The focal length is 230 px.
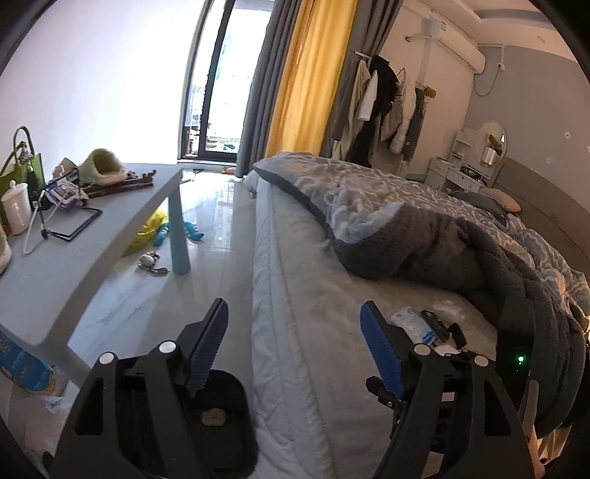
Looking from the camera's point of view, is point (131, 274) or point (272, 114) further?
point (272, 114)

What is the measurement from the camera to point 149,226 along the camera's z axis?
3.184 feet

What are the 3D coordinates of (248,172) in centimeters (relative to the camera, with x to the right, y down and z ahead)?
(-39.4, -63.7, 188.9)

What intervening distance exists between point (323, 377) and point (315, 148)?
1.883 meters

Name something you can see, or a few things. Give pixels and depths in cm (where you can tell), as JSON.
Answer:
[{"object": "green bag", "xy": [22, 162]}, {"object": "white mug", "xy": [17, 212]}, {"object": "rumpled grey duvet", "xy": [424, 239], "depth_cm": 37.3}, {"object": "small black stand", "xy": [70, 224]}, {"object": "blue table", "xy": [111, 235], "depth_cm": 32.3}, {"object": "black bin", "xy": [218, 413], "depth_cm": 45.2}]

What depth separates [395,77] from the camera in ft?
4.271

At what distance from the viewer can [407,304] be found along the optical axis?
373mm

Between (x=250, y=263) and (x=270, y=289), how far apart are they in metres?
0.622

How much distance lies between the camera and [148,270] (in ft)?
2.769

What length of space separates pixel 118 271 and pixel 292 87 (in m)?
1.729

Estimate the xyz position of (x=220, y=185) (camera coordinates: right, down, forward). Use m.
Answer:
(-0.589, -0.485, 1.729)

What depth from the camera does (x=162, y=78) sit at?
1090 millimetres

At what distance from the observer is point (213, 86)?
1653 millimetres

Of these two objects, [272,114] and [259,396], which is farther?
[272,114]

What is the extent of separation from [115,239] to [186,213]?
102.3 cm

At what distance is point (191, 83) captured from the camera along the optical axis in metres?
1.569

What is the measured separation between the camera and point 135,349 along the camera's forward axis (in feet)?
1.808

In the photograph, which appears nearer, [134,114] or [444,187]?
[134,114]
